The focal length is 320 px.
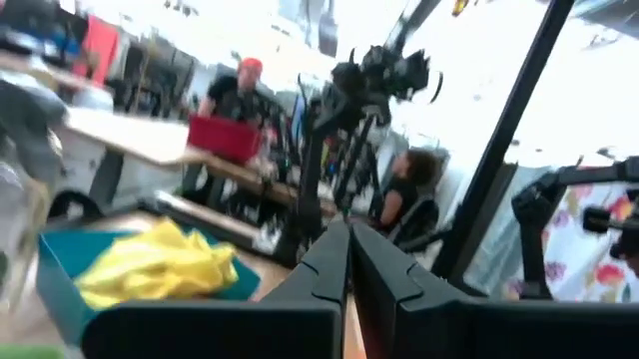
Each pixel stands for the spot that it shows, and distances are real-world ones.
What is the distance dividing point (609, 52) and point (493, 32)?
3.767 ft

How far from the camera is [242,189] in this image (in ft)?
6.725

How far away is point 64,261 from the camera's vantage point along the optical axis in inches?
17.36

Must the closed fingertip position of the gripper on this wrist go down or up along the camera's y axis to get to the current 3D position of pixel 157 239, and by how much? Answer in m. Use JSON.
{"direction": "down", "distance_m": 0.072}

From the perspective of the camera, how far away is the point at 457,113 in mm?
4219

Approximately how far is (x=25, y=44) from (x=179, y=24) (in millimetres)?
1922

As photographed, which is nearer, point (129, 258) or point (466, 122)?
point (129, 258)

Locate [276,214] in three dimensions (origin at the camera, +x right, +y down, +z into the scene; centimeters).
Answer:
(-28.2, 19.9, 198.5)

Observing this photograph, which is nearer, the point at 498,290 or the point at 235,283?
the point at 235,283

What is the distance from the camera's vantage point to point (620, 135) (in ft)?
10.713

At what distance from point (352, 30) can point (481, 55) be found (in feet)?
5.858

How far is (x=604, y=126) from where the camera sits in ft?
10.949

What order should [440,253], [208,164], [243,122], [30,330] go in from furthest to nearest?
[243,122] > [208,164] > [440,253] > [30,330]

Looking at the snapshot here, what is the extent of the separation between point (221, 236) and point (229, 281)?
12.15 inches

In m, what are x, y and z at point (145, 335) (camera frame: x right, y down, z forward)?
(-0.019, 0.016, 0.034)

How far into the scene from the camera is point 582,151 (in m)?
3.427

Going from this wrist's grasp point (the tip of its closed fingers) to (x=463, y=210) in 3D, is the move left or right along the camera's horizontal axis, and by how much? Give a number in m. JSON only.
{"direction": "right", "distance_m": 0.329}

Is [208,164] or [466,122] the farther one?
[466,122]

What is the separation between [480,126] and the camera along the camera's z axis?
411.0cm

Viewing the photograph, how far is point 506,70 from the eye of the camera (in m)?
3.882

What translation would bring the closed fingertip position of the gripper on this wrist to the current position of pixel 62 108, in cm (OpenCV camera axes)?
(-18.7, -7.0, 10.9)

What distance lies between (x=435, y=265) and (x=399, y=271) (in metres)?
0.775

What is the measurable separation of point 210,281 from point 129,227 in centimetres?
34.2

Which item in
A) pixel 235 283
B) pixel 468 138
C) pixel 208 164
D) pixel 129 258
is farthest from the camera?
pixel 468 138

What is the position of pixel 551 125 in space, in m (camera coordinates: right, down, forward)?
(2.566, -0.641, 3.576)

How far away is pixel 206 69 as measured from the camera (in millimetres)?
4879

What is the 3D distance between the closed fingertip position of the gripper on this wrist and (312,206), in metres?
0.650
